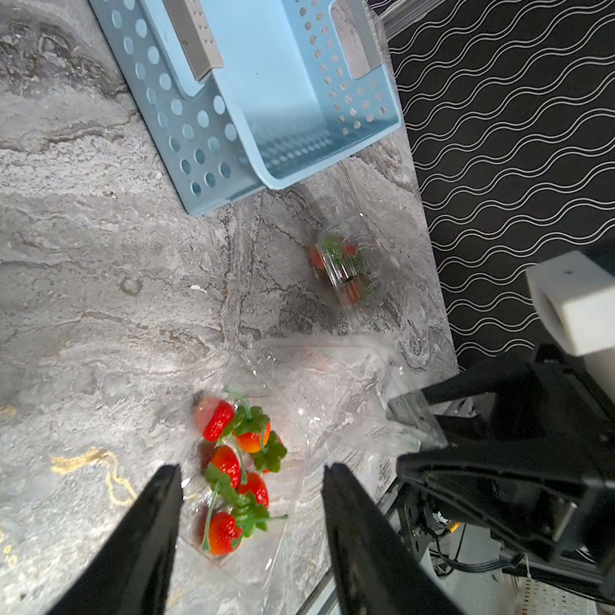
**What side-to-side motion aligns the claw with the blue basket at 227,150? I need it in inches.**
0.6 inches to the left

**My camera shows the blue basket at 227,150; should I move up or down in this frame to point straight at it?**
Up

**Lateral offset direction of the strawberry at 224,413 relative to the TCP: left or right?**
Left

